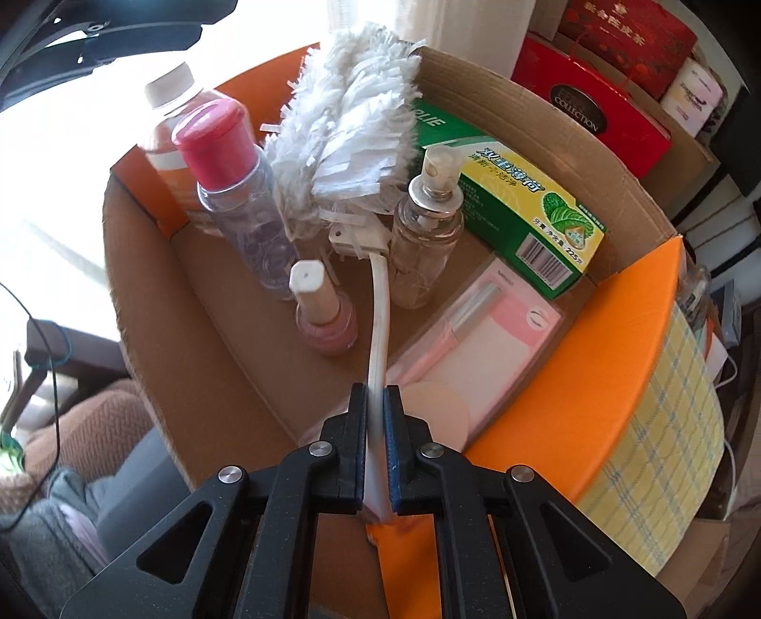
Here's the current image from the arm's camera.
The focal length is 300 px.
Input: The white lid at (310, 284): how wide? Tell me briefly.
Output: 1.5 centimeters wide.
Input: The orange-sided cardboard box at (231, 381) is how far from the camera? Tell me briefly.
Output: Roughly 14.5 centimeters from the viewpoint.
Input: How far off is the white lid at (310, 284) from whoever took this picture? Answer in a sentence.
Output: That's 10.6 centimeters.
